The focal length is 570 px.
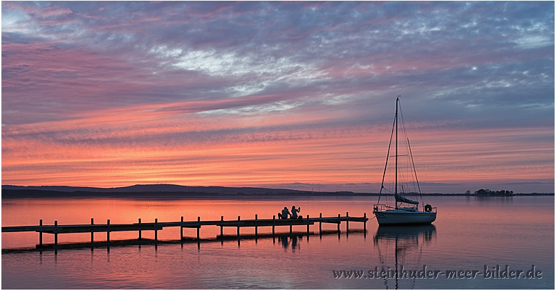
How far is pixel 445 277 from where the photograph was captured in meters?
24.7

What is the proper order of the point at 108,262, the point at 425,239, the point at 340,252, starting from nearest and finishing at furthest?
the point at 108,262, the point at 340,252, the point at 425,239

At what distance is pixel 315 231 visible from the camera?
49500 millimetres

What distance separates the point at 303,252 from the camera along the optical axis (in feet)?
111

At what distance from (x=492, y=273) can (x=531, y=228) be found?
112ft

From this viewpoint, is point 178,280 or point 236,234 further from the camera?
point 236,234

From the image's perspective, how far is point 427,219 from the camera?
184 feet

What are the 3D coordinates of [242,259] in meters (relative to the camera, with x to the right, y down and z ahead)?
(-1.89, 6.05, 30.22)

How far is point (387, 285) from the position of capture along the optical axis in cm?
2334

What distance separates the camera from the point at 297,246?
37281 mm

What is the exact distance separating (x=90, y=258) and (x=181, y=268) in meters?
6.34

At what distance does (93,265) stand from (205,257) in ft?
19.9

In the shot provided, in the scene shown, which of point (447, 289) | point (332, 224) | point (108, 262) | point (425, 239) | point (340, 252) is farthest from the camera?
point (332, 224)

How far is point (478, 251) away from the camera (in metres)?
35.1

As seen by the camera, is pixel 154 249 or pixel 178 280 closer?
pixel 178 280

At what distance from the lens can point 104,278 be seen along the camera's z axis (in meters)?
24.0

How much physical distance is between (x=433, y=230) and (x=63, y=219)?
4638 centimetres

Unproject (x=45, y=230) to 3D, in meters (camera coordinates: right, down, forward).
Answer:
(-14.28, 5.21, 35.00)

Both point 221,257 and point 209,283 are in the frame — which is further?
point 221,257

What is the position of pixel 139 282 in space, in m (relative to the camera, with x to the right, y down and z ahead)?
(-5.64, 5.55, 23.12)

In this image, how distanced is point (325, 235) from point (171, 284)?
23.6 meters

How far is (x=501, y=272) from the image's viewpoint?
86.7 feet

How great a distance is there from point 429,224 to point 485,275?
3395 cm
